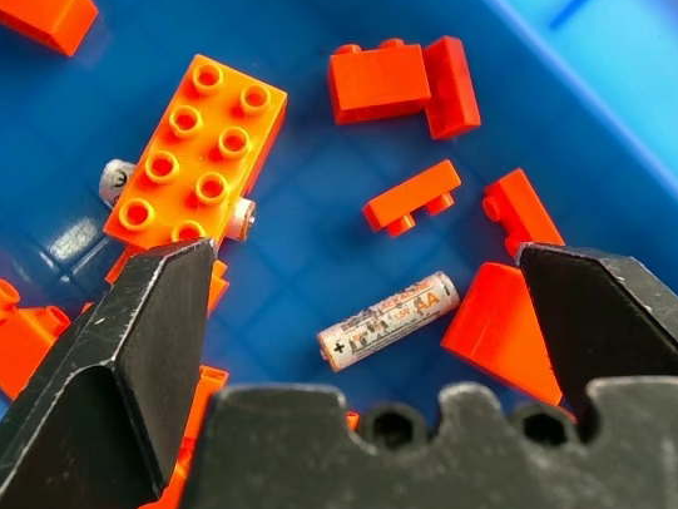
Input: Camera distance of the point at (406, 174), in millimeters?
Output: 169
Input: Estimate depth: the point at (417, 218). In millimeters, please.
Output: 168
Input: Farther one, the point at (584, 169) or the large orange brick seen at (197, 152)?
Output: point at (584, 169)
